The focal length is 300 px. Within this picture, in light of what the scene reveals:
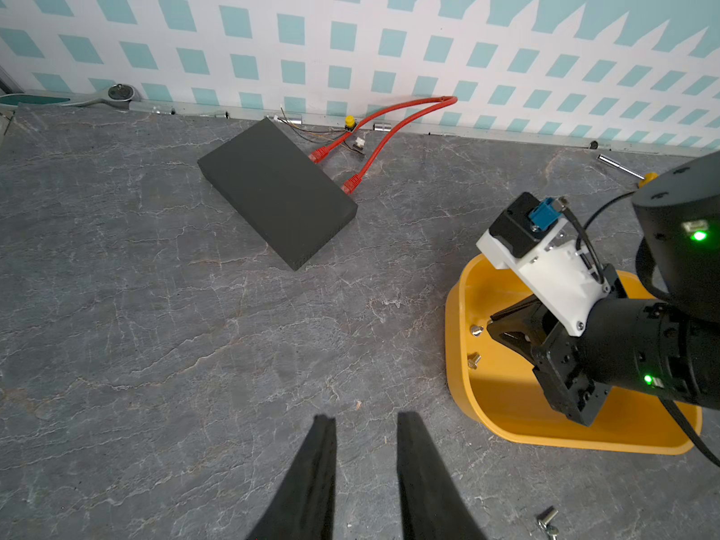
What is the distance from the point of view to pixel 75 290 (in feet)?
0.959

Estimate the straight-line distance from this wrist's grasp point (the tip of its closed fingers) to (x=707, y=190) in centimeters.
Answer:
17.1

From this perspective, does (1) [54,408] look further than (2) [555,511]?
No

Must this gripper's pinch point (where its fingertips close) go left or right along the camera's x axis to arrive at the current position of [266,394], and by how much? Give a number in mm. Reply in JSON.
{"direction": "left", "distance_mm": 90}

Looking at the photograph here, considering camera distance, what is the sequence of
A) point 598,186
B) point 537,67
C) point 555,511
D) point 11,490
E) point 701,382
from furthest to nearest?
1. point 598,186
2. point 537,67
3. point 555,511
4. point 11,490
5. point 701,382

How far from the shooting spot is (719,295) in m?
0.132

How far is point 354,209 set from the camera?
1.137ft

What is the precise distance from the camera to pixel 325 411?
294mm

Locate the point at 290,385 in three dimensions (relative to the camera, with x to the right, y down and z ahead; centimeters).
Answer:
(-6.7, 10.5, 29.6)

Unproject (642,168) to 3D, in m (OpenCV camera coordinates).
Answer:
(0.474, -0.159, 0.498)

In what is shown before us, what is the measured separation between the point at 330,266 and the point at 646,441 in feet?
1.174

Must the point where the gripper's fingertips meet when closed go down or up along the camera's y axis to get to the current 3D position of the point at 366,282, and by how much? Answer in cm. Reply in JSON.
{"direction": "up", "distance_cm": 3.5}

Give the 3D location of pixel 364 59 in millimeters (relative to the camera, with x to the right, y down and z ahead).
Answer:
(6, -250, 377)

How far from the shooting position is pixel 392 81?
40.7 centimetres

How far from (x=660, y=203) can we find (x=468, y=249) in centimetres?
24.4

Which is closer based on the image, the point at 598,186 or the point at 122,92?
the point at 122,92

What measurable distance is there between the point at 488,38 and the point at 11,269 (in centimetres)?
56.5

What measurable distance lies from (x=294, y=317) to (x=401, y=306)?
11.9 cm

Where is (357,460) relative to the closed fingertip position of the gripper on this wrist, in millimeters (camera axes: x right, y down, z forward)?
(-3, 118, 188)

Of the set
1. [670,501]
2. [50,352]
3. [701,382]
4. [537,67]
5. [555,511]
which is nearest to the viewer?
[701,382]

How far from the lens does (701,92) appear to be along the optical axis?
46.3 centimetres

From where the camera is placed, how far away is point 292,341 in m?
0.311

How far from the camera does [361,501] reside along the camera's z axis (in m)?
0.274

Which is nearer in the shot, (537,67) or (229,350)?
(229,350)

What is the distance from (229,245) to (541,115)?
0.509m

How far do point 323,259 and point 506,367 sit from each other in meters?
0.233

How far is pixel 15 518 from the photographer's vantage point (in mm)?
235
